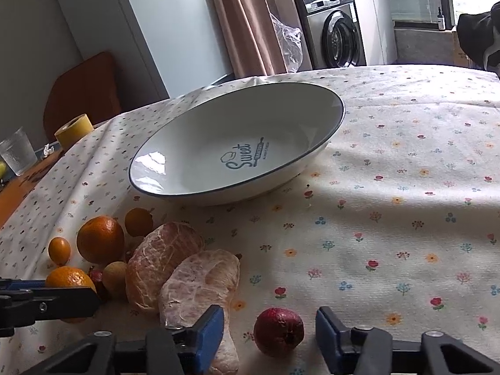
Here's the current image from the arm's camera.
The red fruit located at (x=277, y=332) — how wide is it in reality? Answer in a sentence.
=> A gripper closing on the red fruit located at (x=277, y=332) needs an opening of about 1.0 inches.
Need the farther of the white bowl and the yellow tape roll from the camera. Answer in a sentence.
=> For the white bowl versus the yellow tape roll, the deeper object is the yellow tape roll.
